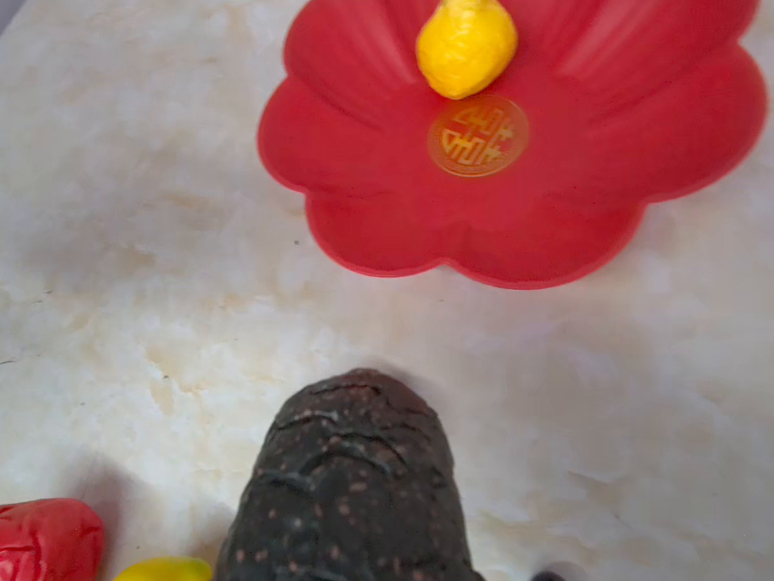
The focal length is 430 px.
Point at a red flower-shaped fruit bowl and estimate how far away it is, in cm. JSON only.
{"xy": [510, 182], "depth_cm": 25.9}
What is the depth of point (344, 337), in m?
0.26
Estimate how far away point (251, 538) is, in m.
0.07
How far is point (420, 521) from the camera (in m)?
0.07
